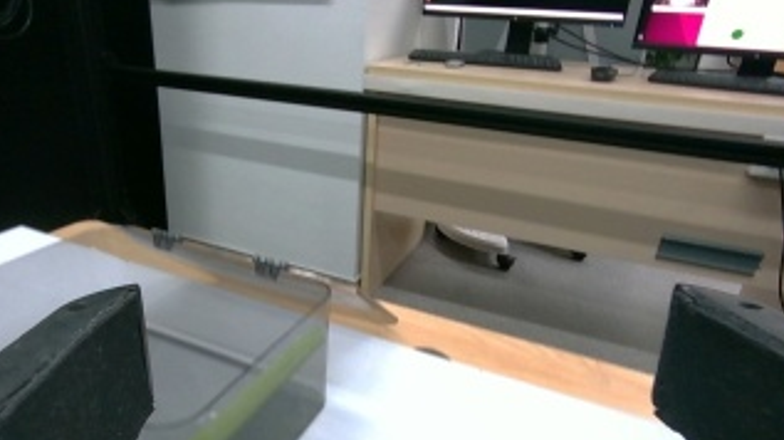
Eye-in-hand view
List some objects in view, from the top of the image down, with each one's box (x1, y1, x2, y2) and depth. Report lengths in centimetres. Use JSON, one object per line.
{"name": "black keyboard", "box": [408, 49, 561, 72], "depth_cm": 153.2}
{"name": "black computer mouse", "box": [591, 67, 618, 82], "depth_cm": 129.5}
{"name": "wooden desk", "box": [54, 220, 653, 418], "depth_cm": 47.6}
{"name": "office chair base", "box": [435, 225, 517, 272], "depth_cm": 199.5}

